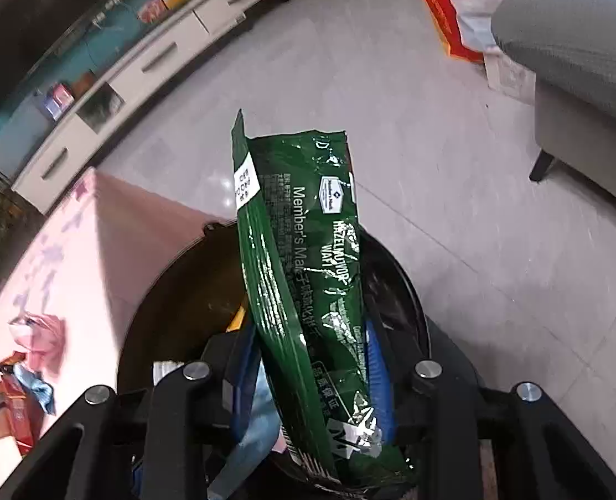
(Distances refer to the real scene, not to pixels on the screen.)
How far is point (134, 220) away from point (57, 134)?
58.61 inches

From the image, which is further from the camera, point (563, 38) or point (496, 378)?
point (496, 378)

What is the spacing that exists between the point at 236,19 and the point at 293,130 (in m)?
1.15

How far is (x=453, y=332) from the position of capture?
528mm

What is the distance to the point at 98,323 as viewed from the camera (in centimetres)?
28.5

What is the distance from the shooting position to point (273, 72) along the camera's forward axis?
1.22 meters

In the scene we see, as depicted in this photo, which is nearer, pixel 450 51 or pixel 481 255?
pixel 481 255

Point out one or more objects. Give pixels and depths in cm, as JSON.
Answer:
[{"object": "green foil snack bag", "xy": [303, 270], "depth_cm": 10.8}]

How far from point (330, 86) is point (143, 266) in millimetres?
859

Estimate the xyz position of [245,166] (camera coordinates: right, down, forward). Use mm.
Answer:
(-21, -28, 112)

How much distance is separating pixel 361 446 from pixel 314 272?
0.06 m

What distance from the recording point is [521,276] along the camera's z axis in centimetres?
50.8

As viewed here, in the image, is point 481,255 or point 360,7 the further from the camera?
point 360,7

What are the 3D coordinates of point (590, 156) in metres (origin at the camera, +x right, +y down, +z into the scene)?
(0.438, -0.134, 0.378)

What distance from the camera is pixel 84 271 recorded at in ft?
1.12

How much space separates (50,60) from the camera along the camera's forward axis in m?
1.28

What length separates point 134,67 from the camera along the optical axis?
1.43 meters

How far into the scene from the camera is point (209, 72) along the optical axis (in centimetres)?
154.6
